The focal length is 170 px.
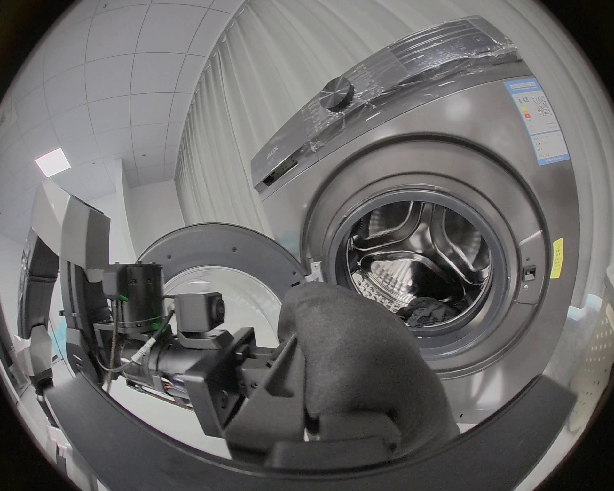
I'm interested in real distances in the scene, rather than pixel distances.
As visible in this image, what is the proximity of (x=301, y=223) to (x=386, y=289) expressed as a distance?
1.433 feet

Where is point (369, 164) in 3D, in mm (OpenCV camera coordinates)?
(96, -125, 233)

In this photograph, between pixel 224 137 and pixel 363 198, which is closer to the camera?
pixel 363 198

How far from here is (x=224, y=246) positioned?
0.297 m

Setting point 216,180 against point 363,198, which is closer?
point 363,198

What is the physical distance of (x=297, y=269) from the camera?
0.347 m

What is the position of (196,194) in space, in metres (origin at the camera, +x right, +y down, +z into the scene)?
(-1.640, -0.759, 2.126)

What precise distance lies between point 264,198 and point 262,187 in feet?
0.093

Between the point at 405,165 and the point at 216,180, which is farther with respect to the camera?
the point at 216,180

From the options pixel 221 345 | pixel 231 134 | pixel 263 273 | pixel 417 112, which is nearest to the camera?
pixel 221 345

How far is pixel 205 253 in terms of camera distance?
11.19 inches

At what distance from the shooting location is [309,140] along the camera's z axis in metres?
0.262

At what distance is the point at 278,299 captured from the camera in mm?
331

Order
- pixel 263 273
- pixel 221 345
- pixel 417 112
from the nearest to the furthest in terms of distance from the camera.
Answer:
pixel 221 345
pixel 417 112
pixel 263 273

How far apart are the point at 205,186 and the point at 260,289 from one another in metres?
2.026

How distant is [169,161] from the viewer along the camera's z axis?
106.31 inches

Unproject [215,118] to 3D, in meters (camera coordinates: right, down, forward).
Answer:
(-0.898, -1.250, 1.252)

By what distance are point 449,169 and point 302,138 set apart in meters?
0.244

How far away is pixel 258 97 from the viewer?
824 millimetres

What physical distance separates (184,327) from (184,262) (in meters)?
0.215

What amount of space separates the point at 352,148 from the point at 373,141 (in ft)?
0.114

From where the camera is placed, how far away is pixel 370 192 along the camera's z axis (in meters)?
0.248

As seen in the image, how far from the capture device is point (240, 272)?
307 millimetres
